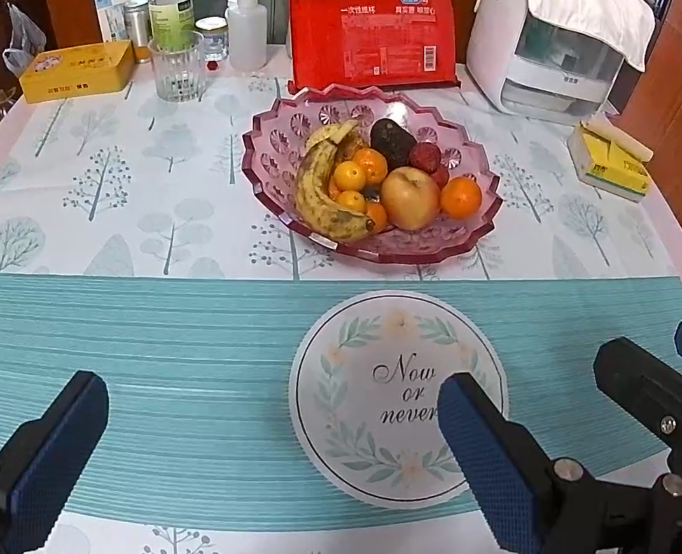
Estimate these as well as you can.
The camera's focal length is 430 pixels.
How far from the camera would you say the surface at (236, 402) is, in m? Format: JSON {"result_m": 0.335}
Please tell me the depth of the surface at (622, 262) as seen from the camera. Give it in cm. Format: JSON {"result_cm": 50.8}
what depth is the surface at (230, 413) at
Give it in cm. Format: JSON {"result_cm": 32.9}
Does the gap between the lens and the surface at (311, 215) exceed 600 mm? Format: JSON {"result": false}
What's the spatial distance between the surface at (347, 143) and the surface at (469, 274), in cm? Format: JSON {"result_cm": 19.1}
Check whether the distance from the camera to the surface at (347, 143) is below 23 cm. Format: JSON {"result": false}
